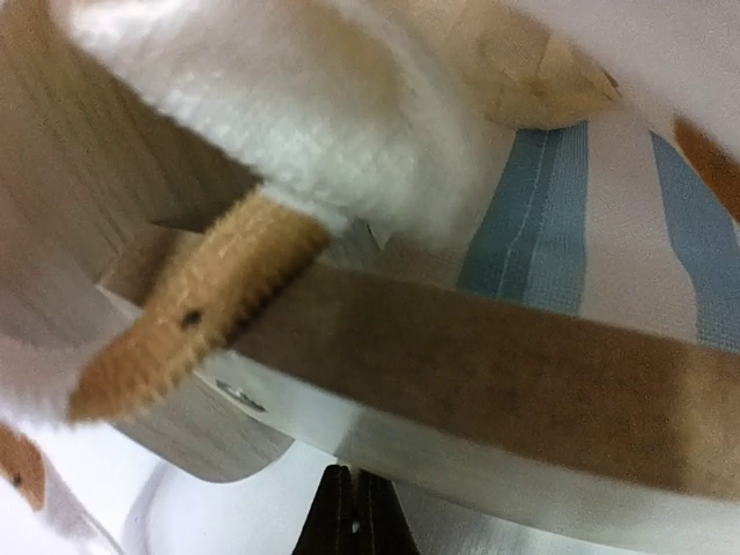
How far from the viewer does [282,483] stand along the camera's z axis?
99 mm

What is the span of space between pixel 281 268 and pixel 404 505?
0.254 feet

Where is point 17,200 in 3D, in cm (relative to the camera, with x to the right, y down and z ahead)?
(-4.3, -1.0, 3.6)

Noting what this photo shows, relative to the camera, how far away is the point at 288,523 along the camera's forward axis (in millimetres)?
92

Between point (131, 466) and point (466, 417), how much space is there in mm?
123

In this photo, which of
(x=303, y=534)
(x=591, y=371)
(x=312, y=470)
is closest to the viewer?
(x=591, y=371)

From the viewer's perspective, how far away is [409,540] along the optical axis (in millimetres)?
61

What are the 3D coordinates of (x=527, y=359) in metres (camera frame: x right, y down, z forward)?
(0.015, 0.007, 0.033)

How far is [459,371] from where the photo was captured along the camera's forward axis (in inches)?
1.36

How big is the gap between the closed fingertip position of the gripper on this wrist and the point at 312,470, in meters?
0.01

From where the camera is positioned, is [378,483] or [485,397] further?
[378,483]

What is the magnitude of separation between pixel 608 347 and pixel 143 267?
5.4cm

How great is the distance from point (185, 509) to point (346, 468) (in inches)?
2.15

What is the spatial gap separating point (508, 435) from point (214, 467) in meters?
0.07

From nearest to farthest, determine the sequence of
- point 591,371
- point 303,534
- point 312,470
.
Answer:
point 591,371 < point 303,534 < point 312,470

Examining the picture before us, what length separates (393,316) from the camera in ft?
0.13

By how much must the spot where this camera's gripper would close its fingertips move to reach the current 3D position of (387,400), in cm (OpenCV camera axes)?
(0.3, -4.1, -5.8)

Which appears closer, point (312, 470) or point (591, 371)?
point (591, 371)

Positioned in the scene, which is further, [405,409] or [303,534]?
[303,534]

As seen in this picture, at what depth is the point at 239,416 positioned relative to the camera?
8.0 centimetres

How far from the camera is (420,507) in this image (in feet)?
0.29

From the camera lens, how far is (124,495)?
0.325 ft

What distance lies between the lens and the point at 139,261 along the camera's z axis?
48 millimetres

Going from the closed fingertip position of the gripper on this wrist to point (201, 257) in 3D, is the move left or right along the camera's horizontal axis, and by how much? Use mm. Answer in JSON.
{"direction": "left", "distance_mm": 18}

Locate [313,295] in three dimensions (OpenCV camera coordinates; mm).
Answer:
(-5, 2, 42)
